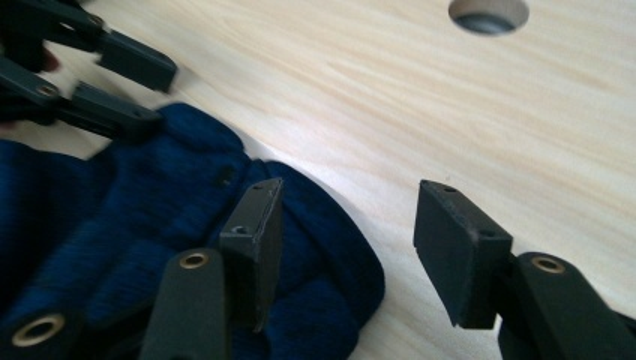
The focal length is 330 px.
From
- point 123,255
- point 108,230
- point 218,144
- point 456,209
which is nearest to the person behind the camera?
point 456,209

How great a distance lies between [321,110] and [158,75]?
0.11m

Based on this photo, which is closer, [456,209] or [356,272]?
[456,209]

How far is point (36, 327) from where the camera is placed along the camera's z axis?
0.05 metres

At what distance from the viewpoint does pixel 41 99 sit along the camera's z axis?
14.4 centimetres

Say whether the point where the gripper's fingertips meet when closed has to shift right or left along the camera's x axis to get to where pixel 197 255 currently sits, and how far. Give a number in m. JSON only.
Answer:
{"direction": "left", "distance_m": 0.034}

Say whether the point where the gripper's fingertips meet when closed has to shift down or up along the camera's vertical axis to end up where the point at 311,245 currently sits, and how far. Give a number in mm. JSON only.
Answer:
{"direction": "down", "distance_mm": 19}

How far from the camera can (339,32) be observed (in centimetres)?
22.6

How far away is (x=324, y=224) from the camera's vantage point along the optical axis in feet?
0.45

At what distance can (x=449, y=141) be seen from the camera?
173 mm

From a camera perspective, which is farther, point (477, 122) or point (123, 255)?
point (477, 122)

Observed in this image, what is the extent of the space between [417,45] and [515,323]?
0.19 m

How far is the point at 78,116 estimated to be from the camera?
0.16 meters

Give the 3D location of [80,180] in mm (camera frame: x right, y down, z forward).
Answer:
(-109, 0, 149)

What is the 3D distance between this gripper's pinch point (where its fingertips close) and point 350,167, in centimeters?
6.3

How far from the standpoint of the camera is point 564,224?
5.67 inches

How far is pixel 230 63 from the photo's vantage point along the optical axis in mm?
226

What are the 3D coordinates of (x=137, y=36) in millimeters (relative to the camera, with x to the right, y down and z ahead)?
(-144, -114, 258)

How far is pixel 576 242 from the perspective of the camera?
0.14 m

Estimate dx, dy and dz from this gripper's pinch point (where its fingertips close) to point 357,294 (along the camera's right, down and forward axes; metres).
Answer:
(0.007, 0.038, 0.015)

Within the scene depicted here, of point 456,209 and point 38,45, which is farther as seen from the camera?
point 38,45

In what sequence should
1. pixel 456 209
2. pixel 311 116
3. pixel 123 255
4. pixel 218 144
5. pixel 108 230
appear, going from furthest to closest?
1. pixel 311 116
2. pixel 218 144
3. pixel 108 230
4. pixel 123 255
5. pixel 456 209

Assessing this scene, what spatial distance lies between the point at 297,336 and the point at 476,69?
177 mm

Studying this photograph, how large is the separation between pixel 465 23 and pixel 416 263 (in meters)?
0.17

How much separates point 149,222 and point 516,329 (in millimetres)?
125

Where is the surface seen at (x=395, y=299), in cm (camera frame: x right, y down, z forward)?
(3.3, 5.1, 13.9)

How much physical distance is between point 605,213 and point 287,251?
141 millimetres
